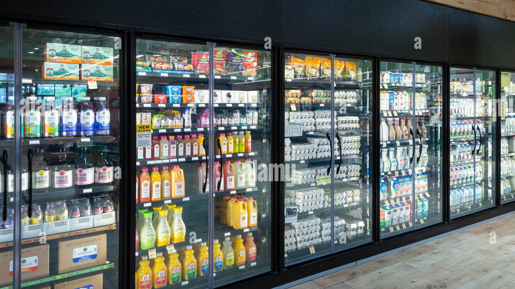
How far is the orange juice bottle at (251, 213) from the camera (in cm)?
395.1
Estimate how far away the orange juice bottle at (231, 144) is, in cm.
370.9
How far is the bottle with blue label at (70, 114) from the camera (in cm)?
293.9
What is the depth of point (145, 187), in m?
3.285
